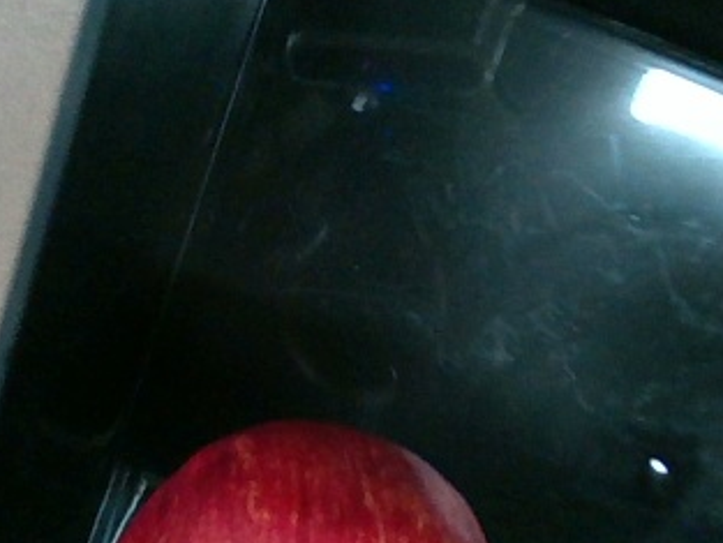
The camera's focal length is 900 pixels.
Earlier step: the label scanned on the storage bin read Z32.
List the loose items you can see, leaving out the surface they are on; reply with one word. Apple
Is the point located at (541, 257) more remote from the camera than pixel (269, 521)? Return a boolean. True
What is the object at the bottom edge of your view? It is a red apple.
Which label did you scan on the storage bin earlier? Label Z32
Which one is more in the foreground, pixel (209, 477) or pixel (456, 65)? Pixel (209, 477)
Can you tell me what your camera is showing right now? A red apple, partly out of frame, is in front of a glossy black surface with smudges, scratches and light reflections on it.
